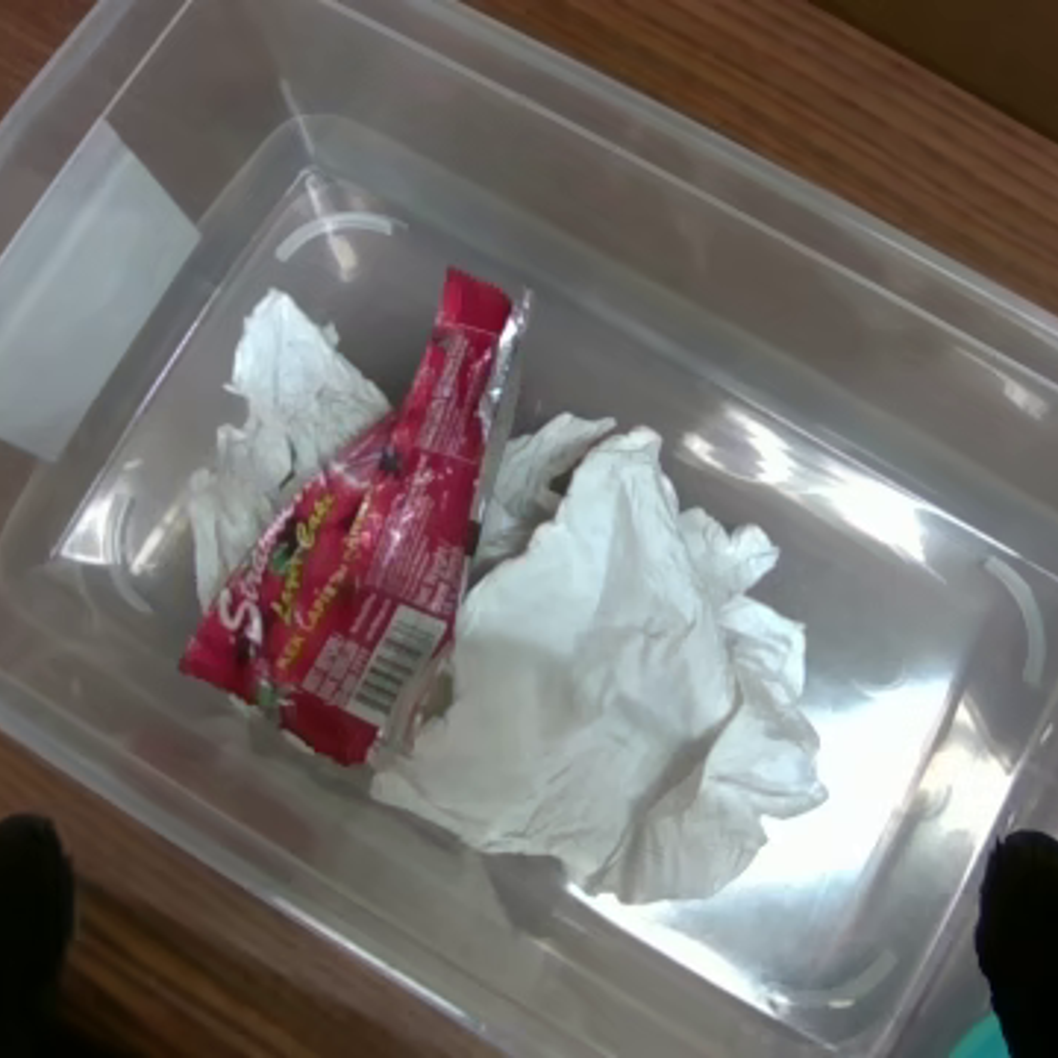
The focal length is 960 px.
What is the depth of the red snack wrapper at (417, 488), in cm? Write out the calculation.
True size ≈ 12.6 cm
Endpoints: (278, 721), (517, 323)
Apparent size = sqrt((517 - 278)^2 + (721 - 323)^2) = 464 px
Distance from the camera = focal length * true size / apparent size = 960 * 12.6 / 464 = 26.1 cm
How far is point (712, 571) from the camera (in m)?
0.269
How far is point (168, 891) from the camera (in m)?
0.287
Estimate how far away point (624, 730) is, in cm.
27.0
